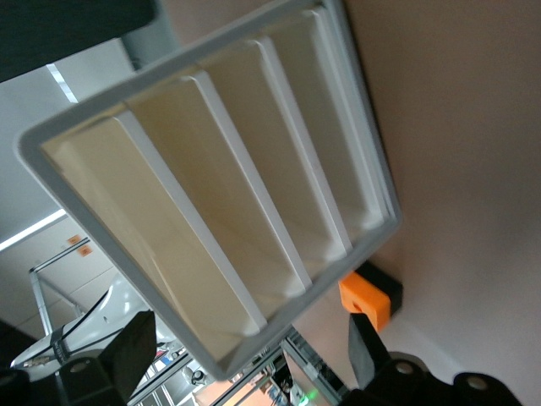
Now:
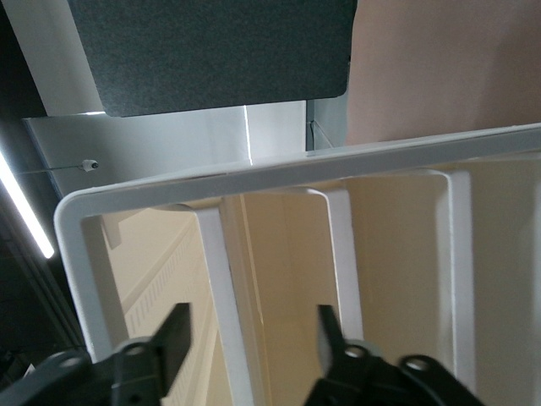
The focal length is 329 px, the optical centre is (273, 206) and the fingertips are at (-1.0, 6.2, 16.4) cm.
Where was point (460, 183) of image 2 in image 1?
[267, 46]
